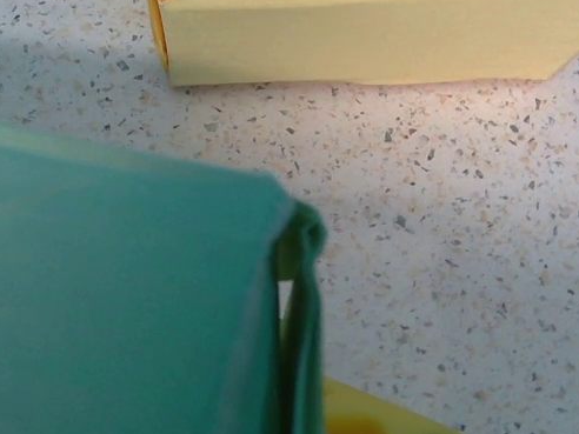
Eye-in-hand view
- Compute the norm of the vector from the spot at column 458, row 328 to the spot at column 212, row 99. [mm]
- Roughly 112 millimetres.
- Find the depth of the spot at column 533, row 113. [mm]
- Roughly 177 millimetres.
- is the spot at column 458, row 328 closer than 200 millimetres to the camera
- Yes.
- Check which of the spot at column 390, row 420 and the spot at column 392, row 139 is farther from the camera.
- The spot at column 392, row 139.
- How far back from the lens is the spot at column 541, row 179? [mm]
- Roughly 168 millimetres.
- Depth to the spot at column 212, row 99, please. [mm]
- Roughly 162 millimetres.
